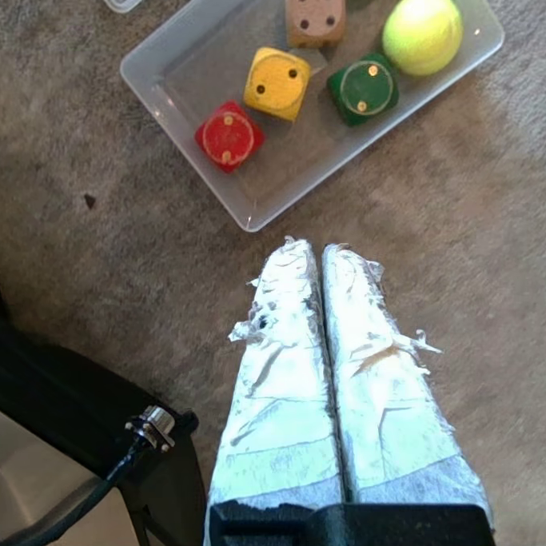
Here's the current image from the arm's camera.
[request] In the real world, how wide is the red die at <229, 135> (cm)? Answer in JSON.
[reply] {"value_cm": 5.1}
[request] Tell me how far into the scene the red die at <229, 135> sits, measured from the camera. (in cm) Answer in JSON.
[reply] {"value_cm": 45.7}
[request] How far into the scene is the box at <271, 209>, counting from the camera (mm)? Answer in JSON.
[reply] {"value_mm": 471}
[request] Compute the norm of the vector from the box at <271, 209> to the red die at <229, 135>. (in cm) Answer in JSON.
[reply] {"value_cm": 7.6}
